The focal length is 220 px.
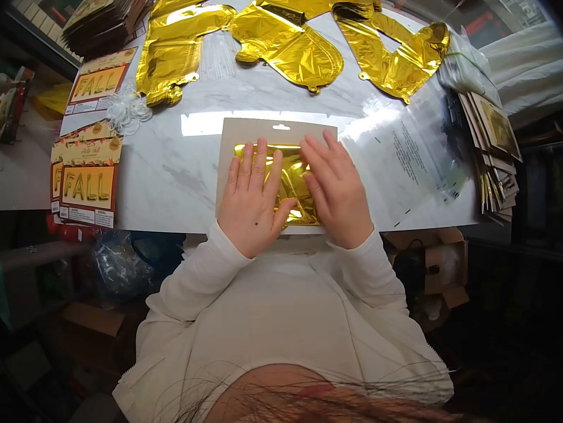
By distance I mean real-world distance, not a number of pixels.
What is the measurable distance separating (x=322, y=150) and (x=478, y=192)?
0.495 metres

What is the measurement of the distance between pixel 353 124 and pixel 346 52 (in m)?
0.172

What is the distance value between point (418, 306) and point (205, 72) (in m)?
1.124

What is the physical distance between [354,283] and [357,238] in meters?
0.120

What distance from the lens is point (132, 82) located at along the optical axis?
0.295 m

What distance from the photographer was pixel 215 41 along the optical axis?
31.3 cm

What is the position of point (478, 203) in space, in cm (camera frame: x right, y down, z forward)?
(54.6, -1.6, 40.8)

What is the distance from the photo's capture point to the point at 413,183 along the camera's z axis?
0.368 m

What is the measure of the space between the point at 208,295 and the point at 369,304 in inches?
11.12

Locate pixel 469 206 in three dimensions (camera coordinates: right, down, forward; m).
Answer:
(0.476, -0.008, 0.393)

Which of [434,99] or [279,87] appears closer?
[279,87]

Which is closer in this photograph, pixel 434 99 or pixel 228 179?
pixel 228 179

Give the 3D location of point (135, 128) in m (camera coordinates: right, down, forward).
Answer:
(-0.266, -0.151, 0.309)

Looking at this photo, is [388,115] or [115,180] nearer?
[115,180]

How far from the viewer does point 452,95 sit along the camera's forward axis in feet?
1.181

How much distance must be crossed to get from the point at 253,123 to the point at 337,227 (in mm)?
211

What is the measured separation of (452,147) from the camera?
0.379 meters

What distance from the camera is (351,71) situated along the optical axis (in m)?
0.345

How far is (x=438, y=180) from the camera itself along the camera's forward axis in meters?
0.375

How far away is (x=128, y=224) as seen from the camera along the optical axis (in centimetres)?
31.6

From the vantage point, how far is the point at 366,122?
352 mm
